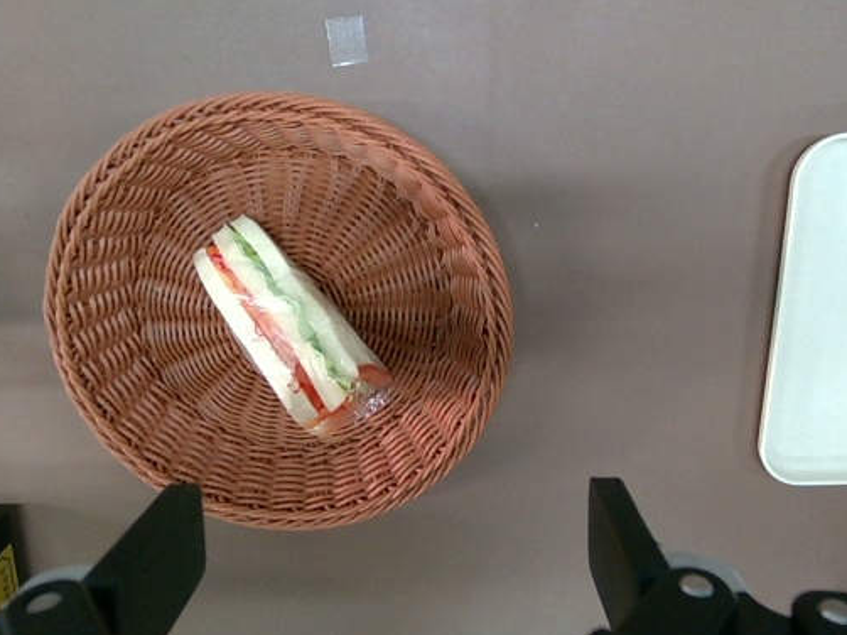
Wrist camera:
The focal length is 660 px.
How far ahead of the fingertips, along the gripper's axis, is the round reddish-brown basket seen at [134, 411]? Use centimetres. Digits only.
27.4
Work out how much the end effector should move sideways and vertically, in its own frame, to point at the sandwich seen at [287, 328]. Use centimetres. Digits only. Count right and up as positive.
(-7.4, -2.8)
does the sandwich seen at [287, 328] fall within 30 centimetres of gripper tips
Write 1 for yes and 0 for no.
1
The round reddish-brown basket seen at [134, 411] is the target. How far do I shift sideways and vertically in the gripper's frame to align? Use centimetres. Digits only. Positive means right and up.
(-19.8, -10.6)
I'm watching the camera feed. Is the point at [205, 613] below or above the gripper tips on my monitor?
below
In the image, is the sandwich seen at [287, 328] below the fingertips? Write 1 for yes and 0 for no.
0
